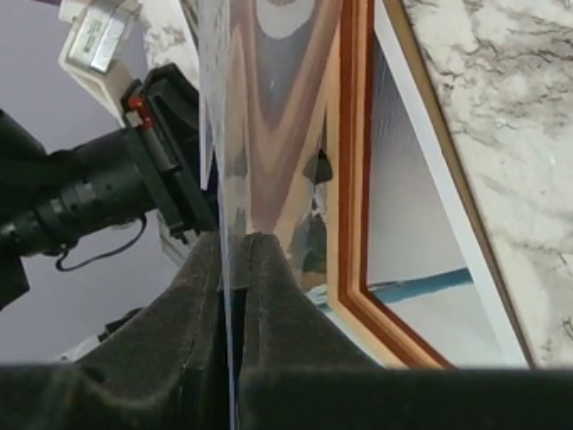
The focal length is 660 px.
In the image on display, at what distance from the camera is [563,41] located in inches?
10.73

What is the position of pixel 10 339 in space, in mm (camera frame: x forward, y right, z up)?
(893, -370, -166)

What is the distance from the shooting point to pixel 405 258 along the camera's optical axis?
1.362 ft

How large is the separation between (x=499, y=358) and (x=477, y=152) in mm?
111

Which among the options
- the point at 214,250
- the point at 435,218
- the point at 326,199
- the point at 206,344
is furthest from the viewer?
the point at 326,199

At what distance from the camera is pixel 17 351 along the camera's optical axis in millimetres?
901

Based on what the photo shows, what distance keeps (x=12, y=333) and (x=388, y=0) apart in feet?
2.410

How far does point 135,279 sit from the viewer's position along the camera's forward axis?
3.132 ft

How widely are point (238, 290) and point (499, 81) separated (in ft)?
0.801

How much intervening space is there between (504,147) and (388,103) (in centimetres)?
8.6

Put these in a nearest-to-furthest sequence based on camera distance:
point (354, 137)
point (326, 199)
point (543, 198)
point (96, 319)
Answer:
point (543, 198), point (354, 137), point (326, 199), point (96, 319)

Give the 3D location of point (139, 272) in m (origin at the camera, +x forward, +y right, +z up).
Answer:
(0.954, -0.212, -0.081)

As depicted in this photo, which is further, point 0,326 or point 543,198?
point 0,326

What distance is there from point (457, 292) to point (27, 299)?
2.224ft

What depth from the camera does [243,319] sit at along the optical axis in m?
0.093

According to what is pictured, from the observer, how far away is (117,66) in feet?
1.269

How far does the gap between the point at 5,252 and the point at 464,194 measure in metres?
0.281

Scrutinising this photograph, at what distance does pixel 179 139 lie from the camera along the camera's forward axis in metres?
0.390

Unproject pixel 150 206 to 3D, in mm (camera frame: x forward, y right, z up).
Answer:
(416, -85, 6)

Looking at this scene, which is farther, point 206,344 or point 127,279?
point 127,279

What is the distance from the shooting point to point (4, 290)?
0.417 metres

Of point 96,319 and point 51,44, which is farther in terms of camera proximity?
point 96,319

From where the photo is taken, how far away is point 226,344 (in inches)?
3.48
